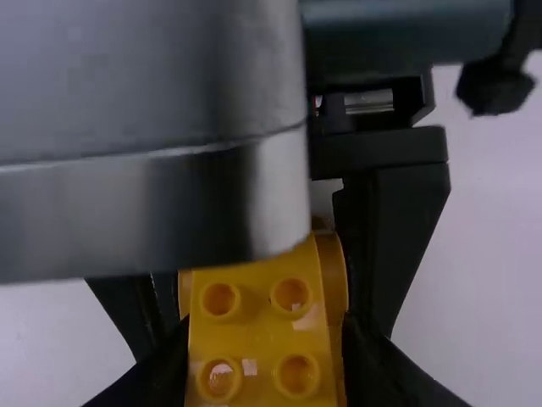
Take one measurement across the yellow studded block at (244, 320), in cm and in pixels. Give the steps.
Real size ≈ 4.1 cm
Opposite edges: (190, 320), (340, 320)
Apparent size = 340 − 190 = 150 px
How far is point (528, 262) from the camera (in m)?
0.139
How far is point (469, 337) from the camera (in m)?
0.126
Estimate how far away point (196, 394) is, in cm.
7.4
